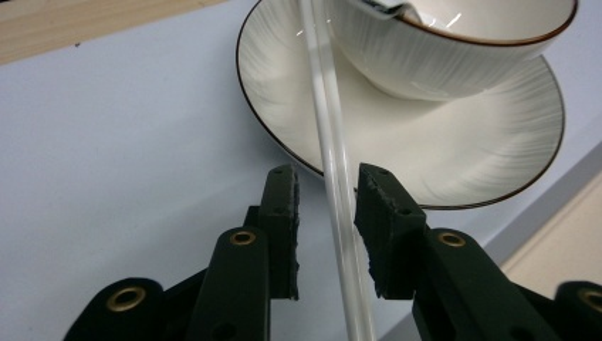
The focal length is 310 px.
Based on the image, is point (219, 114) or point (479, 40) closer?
point (479, 40)

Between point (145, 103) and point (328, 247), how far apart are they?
134 mm

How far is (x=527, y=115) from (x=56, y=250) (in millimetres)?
254

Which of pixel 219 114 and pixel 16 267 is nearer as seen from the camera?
pixel 16 267

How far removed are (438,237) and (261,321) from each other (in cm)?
4.4

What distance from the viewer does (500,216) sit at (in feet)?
0.549

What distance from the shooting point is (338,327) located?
0.446ft

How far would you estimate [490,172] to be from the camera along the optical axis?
159mm

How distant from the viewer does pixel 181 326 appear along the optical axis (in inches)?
2.50

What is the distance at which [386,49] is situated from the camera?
13.3 centimetres

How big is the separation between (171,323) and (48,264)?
0.377 feet

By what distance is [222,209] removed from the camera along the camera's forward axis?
155 millimetres

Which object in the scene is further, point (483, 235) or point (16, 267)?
point (483, 235)

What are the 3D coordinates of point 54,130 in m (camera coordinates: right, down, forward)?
(-0.135, -0.022, 0.168)

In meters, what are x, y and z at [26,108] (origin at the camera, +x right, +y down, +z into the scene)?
(-0.154, -0.035, 0.172)

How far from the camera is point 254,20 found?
0.179 m

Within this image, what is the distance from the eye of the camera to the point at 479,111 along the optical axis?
0.187 metres

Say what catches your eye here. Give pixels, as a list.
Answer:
- spoon handle (334,176)
